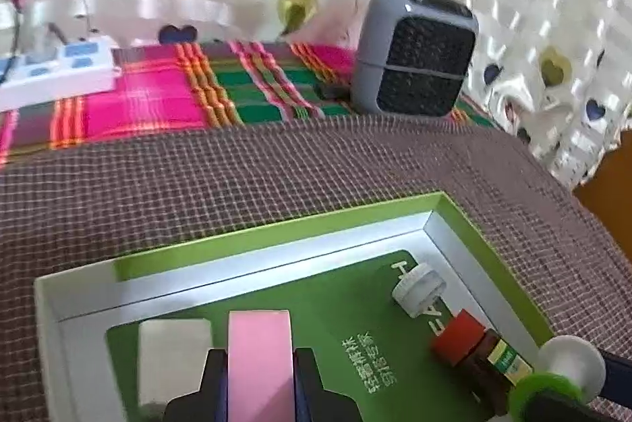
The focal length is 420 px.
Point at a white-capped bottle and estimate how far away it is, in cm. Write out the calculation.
Location: (419, 289)
Edges: (400, 307), (436, 271)
Apparent span = sqrt((436 - 400)**2 + (307 - 271)**2) = 51 px
Physical span ~ 2.7 cm
Depth = focal length * physical span / apparent span = 420 * 2.7 / 51 = 22.2 cm
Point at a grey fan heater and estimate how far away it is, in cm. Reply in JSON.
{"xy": [416, 63], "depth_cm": 31.7}
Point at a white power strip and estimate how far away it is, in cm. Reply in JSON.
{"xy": [1, 93], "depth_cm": 30.0}
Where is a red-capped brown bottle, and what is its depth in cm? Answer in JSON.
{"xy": [467, 346], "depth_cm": 18.2}
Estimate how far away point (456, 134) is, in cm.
38.5
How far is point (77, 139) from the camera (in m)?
0.292
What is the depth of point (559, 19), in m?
0.470
